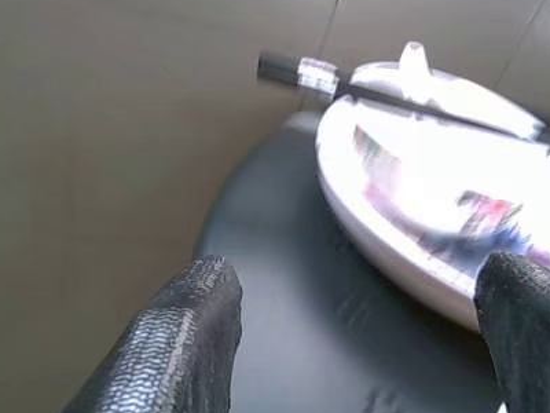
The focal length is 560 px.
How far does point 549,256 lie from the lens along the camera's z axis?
0.314 meters

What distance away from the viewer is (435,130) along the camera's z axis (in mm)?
340

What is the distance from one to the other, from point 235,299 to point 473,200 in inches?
9.00

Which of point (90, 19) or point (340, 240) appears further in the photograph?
point (90, 19)

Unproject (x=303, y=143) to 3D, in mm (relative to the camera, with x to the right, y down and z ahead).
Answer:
(19, -41, 368)

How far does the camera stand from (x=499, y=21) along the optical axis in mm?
524

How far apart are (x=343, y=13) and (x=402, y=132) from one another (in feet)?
0.641

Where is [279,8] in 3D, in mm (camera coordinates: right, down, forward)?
(5, -165, 477)

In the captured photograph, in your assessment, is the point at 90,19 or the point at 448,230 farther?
the point at 90,19

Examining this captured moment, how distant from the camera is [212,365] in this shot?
0.076 metres

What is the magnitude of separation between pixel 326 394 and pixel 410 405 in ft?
0.114

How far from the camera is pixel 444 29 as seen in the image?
0.516 metres

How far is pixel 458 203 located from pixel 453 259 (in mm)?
31

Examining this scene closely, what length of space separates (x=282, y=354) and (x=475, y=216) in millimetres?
144

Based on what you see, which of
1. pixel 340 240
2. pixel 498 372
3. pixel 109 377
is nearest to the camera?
pixel 109 377

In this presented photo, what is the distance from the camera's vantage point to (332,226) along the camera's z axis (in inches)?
11.85

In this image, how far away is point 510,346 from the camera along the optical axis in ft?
0.273

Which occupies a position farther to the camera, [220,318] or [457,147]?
[457,147]

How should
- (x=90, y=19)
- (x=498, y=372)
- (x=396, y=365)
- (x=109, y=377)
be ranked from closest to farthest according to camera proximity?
(x=109, y=377), (x=498, y=372), (x=396, y=365), (x=90, y=19)

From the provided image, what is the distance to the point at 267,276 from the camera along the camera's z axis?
26.0 centimetres

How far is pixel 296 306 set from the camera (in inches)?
9.75

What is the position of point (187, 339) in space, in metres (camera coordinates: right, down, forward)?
(-0.011, 0.016, 0.069)

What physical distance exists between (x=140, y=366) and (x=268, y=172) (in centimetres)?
27.2
